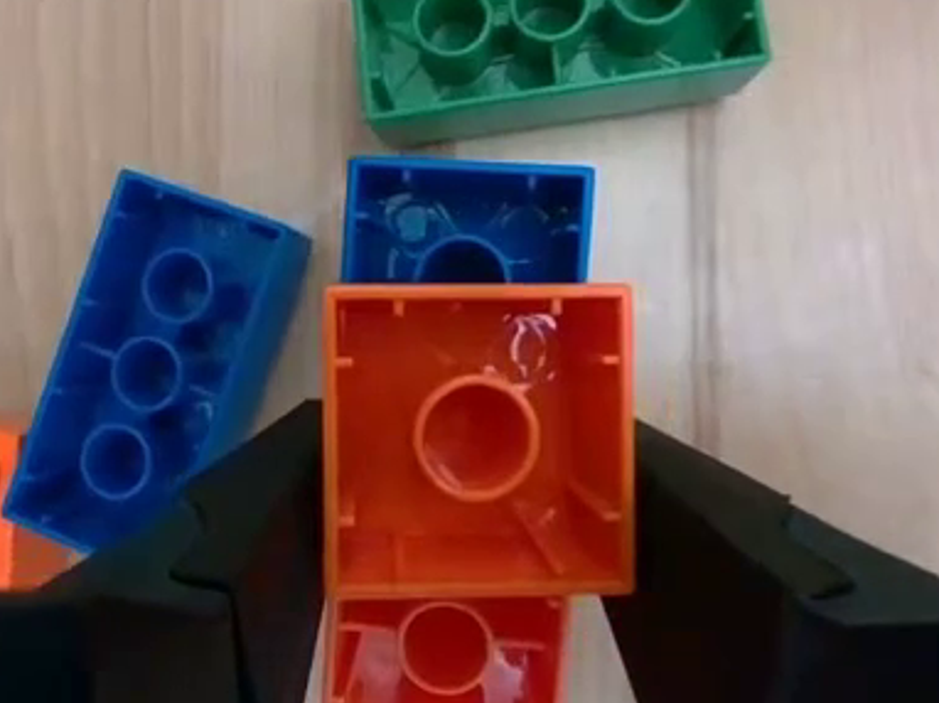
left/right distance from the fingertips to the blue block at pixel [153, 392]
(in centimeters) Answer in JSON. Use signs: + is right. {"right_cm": -5.3}
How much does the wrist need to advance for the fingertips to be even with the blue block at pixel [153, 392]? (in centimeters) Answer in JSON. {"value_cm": 3.0}
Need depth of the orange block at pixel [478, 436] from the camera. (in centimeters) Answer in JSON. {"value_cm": 8.9}
